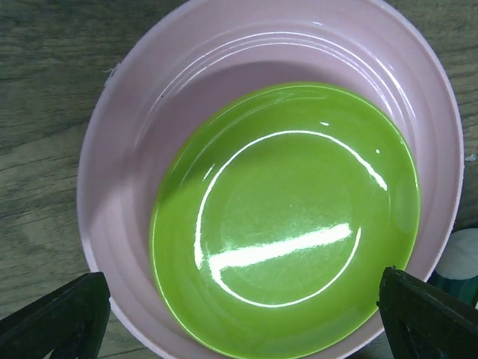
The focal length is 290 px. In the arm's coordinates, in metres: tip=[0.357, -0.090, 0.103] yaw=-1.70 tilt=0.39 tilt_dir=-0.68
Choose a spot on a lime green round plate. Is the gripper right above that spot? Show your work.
Lime green round plate: pixel (287, 203)
Going straight down, the gripper lands at: (218, 234)
Offset right in the picture ≈ 0.039 m
Offset up in the picture ≈ 0.014 m
Picture right, in the arm's axes = (cos(yaw), sin(yaw)) = (cos(-1.70), sin(-1.70)) = (-0.129, -0.992)
Picture up, in the arm's axes = (-sin(yaw), cos(yaw)) = (0.992, -0.129)
Move = offset right · picture right + offset up · picture up = 0.039 · (-0.129, -0.992) + 0.014 · (0.992, -0.129) = (0.009, -0.040) m
Goal = tip + move = (0.357, -0.090) + (0.009, -0.040) = (0.366, -0.130) m
Length of the move = √(0.009² + (-0.040)²) = 0.041 m
Lined up (within 0.02 m)? 0.041 ≥ 0.02, so no
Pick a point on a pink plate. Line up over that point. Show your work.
Pink plate: pixel (146, 110)
Going straight down, the gripper lands at: (218, 234)
Offset right in the picture ≈ -0.032 m
Offset up in the picture ≈ 0.063 m
Picture right, in the arm's axes = (cos(yaw), sin(yaw)) = (cos(-1.70), sin(-1.70)) = (-0.129, -0.992)
Picture up, in the arm's axes = (-sin(yaw), cos(yaw)) = (0.992, -0.129)
Move = offset right · picture right + offset up · picture up = -0.032 · (-0.129, -0.992) + 0.063 · (0.992, -0.129) = (0.067, 0.024) m
Goal = tip + move = (0.357, -0.090) + (0.067, 0.024) = (0.424, -0.066) m
Length of the move = √(0.067² + 0.024²) = 0.071 m
Lined up already (within 0.02 m)? 0.071 ≥ 0.02, so no
